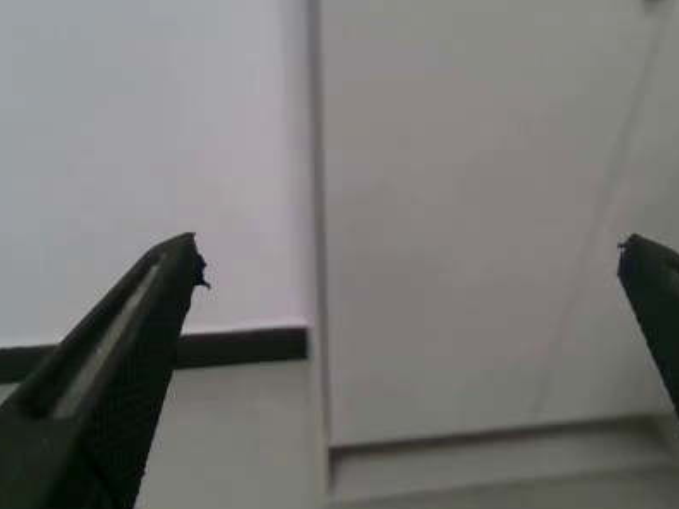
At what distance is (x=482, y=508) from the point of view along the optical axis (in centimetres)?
67.5

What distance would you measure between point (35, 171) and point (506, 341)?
0.545 m

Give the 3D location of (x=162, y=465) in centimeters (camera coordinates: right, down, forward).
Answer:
(-22.7, 27.0, 70.9)

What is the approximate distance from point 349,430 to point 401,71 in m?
0.380

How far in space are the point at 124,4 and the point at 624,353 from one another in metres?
0.619

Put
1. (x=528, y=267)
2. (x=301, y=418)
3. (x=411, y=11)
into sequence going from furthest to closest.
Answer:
(x=301, y=418), (x=528, y=267), (x=411, y=11)

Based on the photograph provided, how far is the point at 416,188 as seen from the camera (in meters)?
0.417

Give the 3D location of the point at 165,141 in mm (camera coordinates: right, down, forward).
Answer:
(-196, -126, 637)

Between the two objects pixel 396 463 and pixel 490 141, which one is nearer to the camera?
pixel 490 141

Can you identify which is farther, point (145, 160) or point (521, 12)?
point (145, 160)

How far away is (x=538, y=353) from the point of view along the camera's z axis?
1.807 feet

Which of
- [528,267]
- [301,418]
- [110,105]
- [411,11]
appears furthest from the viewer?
[301,418]

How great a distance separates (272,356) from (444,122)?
53.0cm

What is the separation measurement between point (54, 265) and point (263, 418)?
334mm

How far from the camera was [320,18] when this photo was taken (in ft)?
1.101

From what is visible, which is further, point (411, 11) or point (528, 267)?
point (528, 267)

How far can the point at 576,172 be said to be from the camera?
1.399ft

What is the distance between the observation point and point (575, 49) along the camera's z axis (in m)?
0.369

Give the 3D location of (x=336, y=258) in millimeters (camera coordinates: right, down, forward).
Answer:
(-4, 4, 444)

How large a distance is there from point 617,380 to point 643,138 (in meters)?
0.302

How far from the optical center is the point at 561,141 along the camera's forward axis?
0.409 metres

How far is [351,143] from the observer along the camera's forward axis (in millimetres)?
387

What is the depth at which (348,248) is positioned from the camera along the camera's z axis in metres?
0.440
